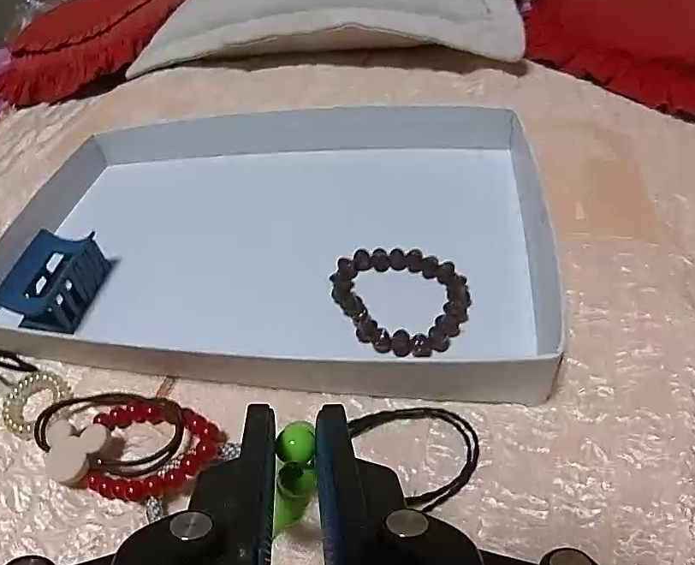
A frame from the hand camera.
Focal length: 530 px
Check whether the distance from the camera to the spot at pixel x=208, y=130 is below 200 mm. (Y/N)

N.

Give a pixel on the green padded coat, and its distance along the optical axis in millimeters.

Not found.

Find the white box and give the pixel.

x=536, y=365

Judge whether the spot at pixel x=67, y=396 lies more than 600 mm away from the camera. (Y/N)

N.

